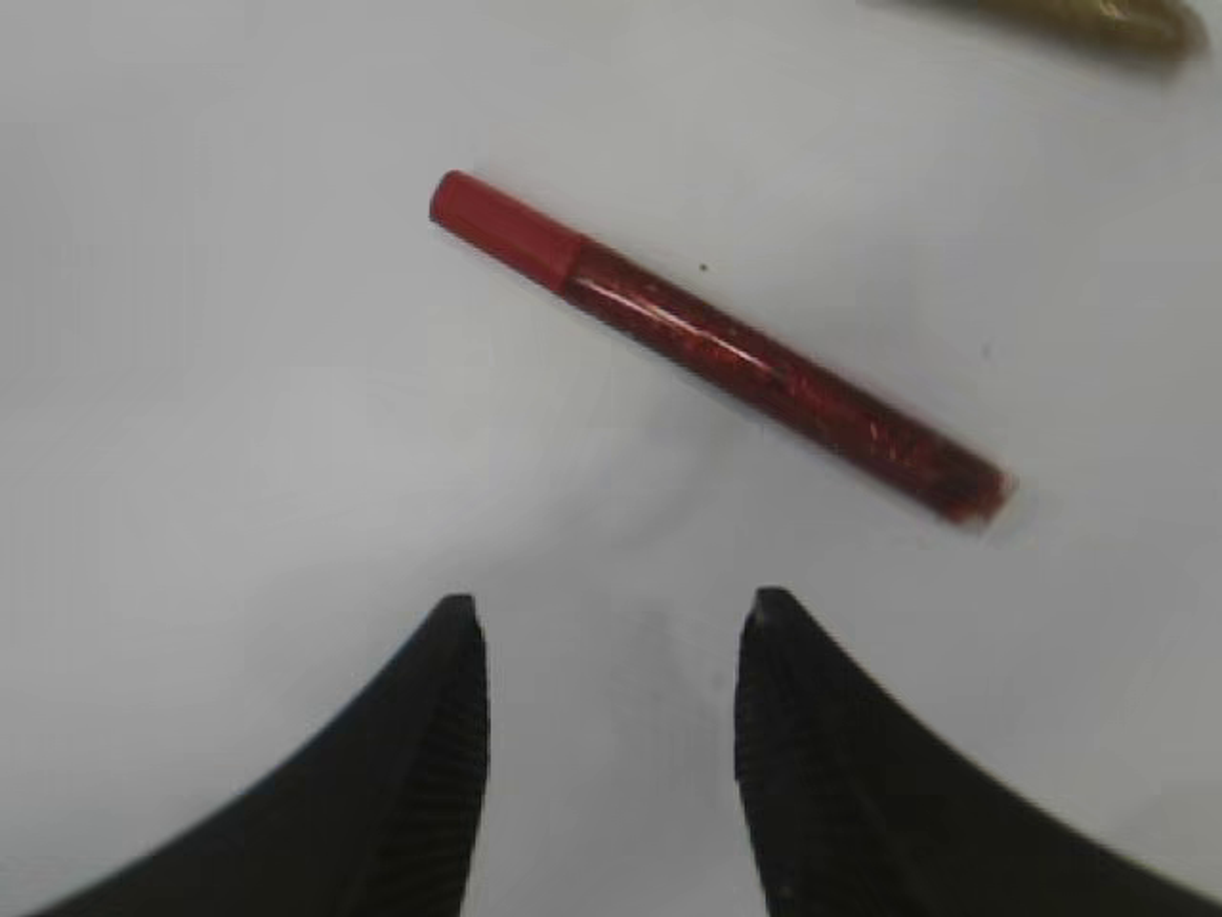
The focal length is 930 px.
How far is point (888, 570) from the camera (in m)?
0.203
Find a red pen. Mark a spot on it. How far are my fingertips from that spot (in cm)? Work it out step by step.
Where the fingertips would meet: pixel (605, 618), depth ~ 12.1 cm
Red pen: pixel (716, 352), depth ~ 18.9 cm
Ahead = object depth - fingertip depth = 18.9 - 12.1 = 6.8 cm
Right of the fingertips ~ 2.2 cm
Down from the fingertips ~ -3.9 cm
Straight-line distance = sqrt(ahead**2 + right**2 + down**2) = sqrt(6.8**2 + 2.2**2 + (-3.9)**2) = 8.1 cm
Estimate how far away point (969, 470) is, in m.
0.190
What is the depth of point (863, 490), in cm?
20.2
